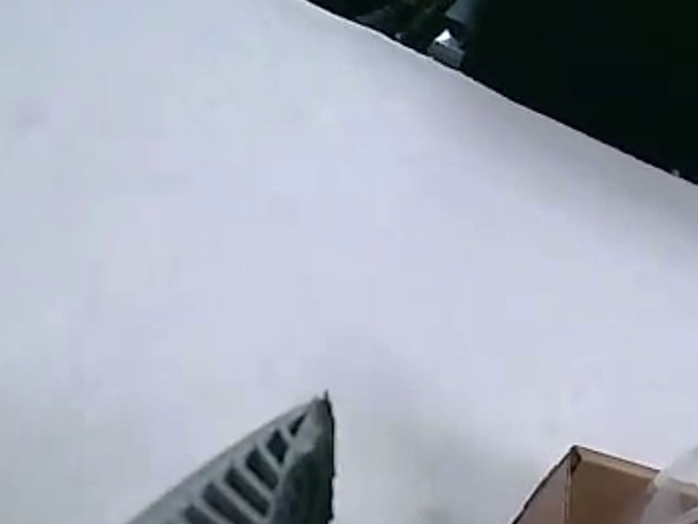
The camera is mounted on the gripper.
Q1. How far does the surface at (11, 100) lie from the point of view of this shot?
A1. I'd estimate 38.5 cm.

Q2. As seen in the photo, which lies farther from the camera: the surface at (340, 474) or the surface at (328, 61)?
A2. Probably the surface at (328, 61).

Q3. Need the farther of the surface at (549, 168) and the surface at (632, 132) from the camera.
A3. I'd go with the surface at (632, 132).

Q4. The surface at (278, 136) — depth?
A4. That's 41.6 cm.

